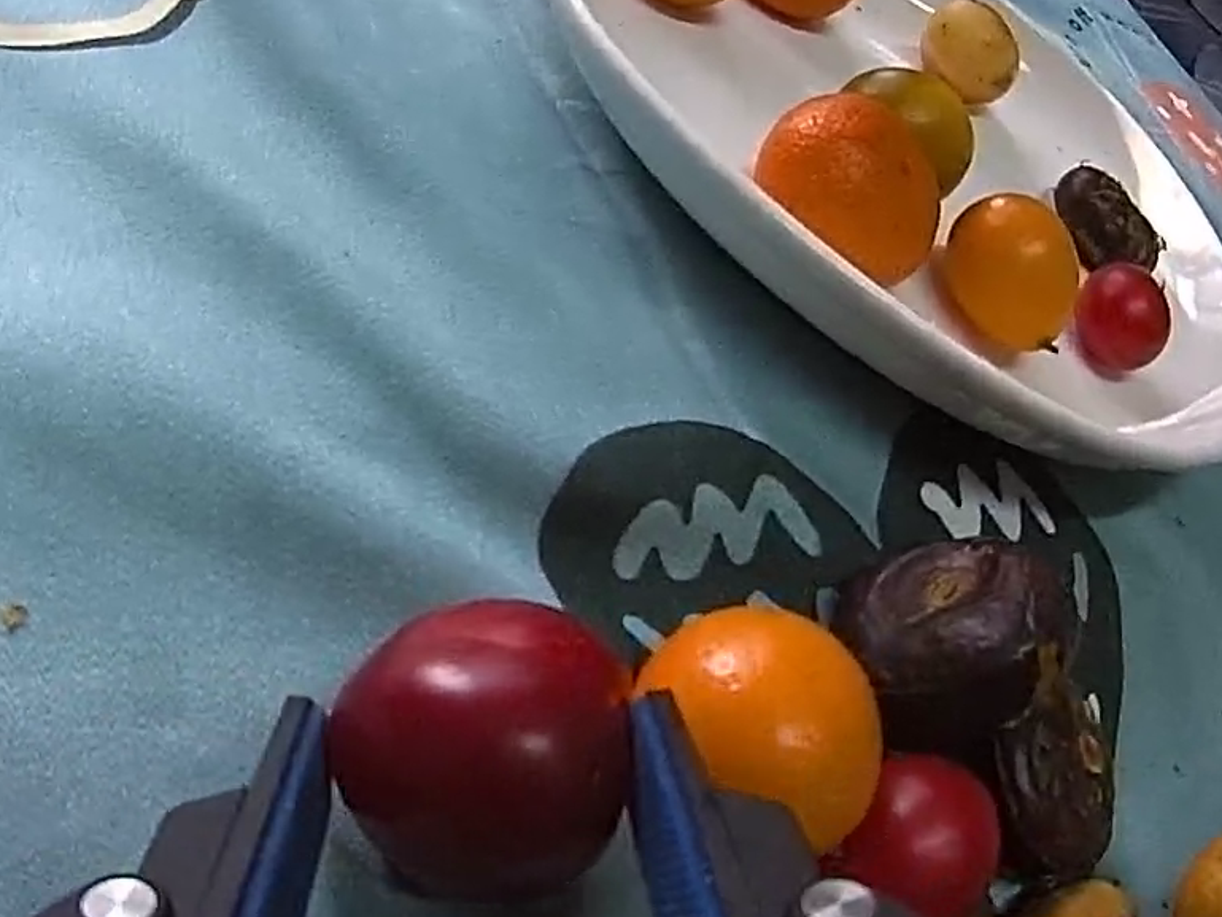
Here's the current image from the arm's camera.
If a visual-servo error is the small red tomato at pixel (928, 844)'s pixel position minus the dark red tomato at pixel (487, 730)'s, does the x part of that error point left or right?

right

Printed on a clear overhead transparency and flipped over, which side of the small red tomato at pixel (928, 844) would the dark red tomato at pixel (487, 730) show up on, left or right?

right

